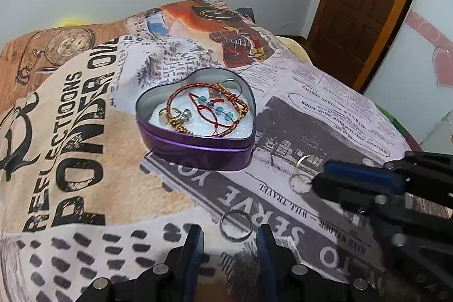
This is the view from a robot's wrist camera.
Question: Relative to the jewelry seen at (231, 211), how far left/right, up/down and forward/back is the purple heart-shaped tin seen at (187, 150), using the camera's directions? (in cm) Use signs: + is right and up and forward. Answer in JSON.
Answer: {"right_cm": -3.1, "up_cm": 4.3, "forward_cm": 0.3}

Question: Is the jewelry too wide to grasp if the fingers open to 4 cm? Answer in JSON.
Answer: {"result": false}

